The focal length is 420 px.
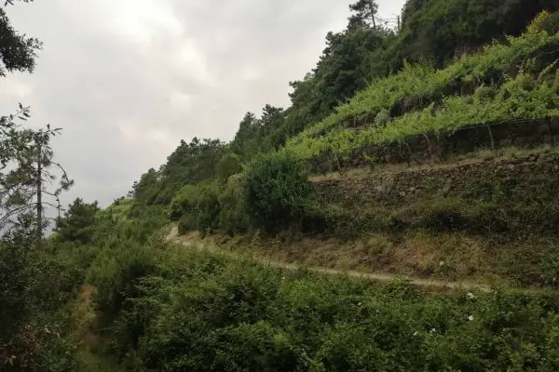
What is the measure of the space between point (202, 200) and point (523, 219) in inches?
619

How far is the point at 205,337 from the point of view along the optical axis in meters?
8.43

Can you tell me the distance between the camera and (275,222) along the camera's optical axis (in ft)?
51.8

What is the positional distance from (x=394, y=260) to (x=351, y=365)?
15.4ft

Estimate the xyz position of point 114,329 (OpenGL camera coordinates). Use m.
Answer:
(-4.44, -3.86, -11.25)

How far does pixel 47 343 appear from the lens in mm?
7707

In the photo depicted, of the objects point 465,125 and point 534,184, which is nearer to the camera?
point 534,184

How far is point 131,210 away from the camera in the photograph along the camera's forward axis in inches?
1702

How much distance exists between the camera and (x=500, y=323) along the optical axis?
7043 millimetres

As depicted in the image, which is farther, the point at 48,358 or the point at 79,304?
the point at 79,304

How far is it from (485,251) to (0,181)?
31.2 feet

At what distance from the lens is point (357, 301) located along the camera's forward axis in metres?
9.00

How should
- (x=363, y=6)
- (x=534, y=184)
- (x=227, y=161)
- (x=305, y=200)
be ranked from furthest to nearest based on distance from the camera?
(x=363, y=6) > (x=227, y=161) > (x=305, y=200) > (x=534, y=184)

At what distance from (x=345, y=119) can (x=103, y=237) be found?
13940mm

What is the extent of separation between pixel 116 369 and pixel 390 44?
2458 centimetres

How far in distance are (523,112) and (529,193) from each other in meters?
2.90

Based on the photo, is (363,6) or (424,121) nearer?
(424,121)

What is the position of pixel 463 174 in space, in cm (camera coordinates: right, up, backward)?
(504, 32, -1147)

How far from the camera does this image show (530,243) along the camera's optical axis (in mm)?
9070

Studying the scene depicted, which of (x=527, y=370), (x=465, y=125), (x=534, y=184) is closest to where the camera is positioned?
(x=527, y=370)

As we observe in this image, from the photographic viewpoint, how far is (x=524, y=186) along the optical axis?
10016 millimetres

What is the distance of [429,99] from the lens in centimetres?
1792

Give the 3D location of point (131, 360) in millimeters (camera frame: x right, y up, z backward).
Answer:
(-3537, -4184, -10039)
